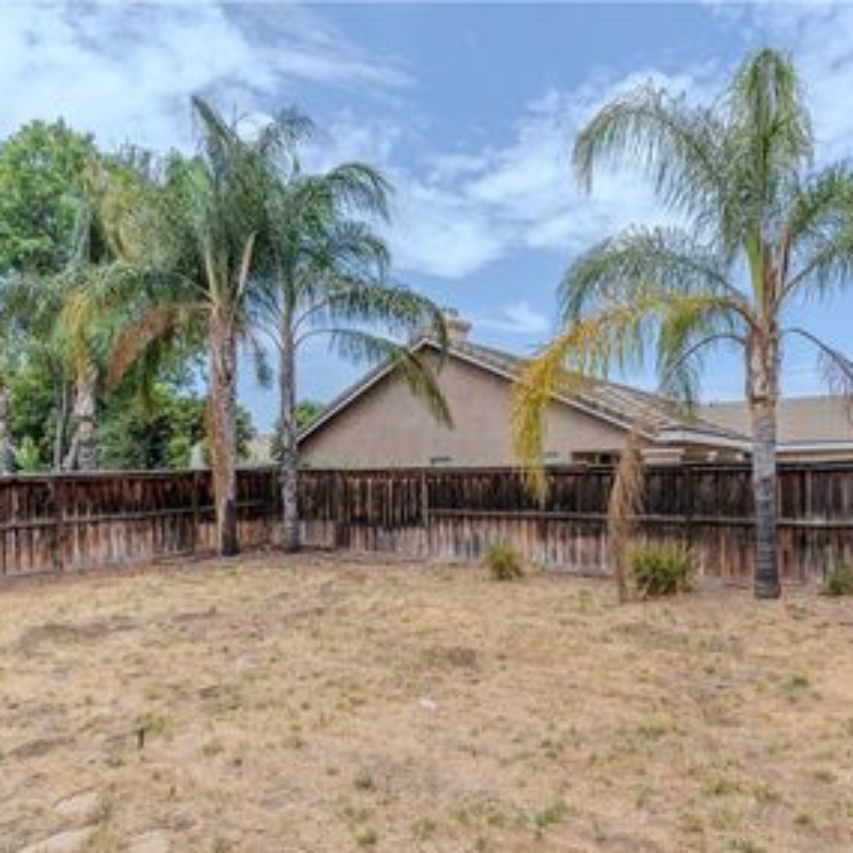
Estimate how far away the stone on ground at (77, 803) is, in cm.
376.6
